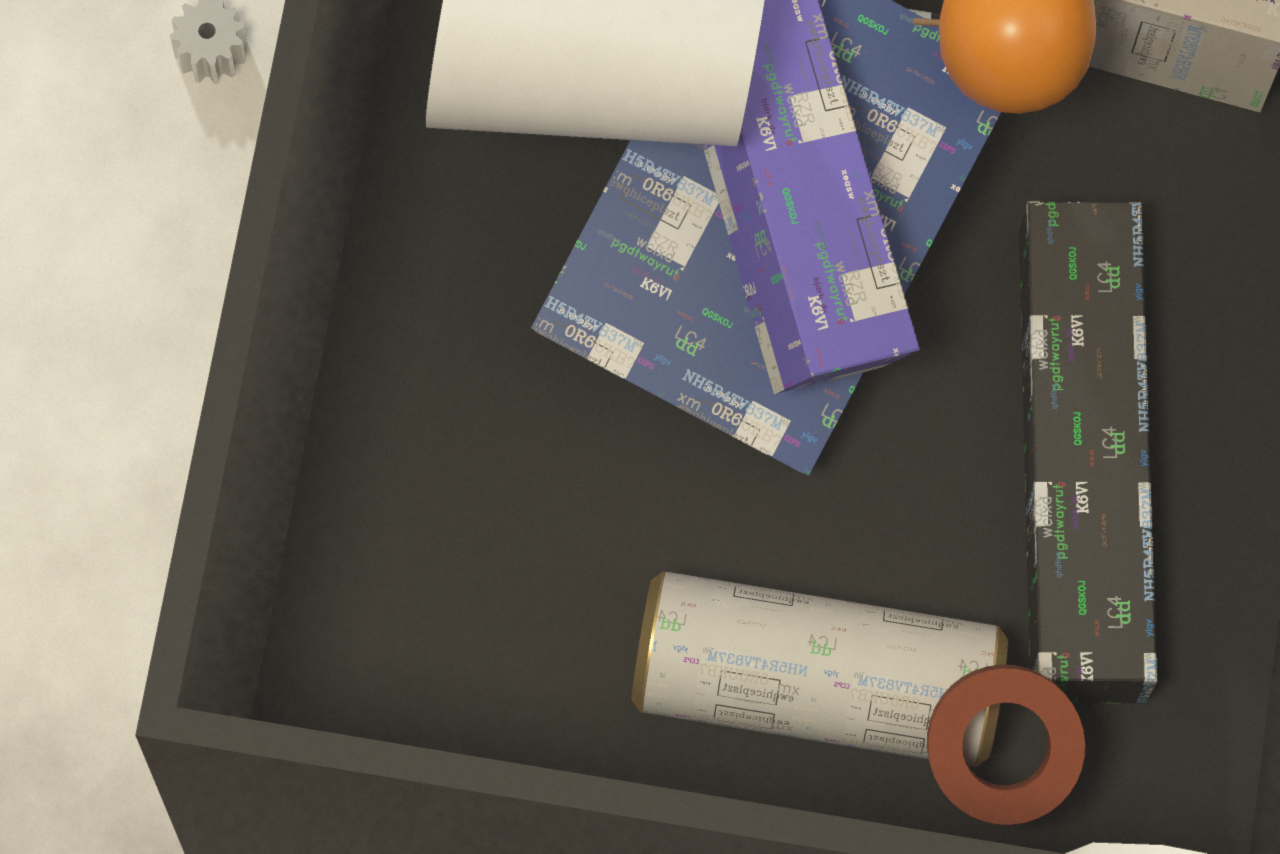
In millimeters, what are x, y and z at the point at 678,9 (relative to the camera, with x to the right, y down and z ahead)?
(13, -145, 1534)

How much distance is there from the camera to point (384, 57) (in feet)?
5.702

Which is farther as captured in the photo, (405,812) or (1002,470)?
(1002,470)

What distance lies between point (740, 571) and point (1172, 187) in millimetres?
231

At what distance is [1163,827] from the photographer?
1652 mm

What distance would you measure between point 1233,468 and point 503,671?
0.954 ft

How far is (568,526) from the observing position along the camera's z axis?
1683 millimetres

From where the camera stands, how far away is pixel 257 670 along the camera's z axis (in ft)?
5.432

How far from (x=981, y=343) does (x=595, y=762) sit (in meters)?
0.223

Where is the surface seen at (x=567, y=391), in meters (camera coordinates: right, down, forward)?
(-0.028, -0.014, 1.699)

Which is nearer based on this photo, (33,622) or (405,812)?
(405,812)

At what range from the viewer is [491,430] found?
1.694 m

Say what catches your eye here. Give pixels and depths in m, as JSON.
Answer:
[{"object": "box", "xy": [1087, 450], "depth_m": 1.657}]

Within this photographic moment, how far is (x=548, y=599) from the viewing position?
1.674m

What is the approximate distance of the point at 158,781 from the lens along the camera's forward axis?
1.499 meters

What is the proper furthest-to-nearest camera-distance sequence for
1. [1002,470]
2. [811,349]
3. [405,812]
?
[1002,470], [811,349], [405,812]

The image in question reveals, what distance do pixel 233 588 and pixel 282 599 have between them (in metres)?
0.134

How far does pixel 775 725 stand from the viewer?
162.7 cm
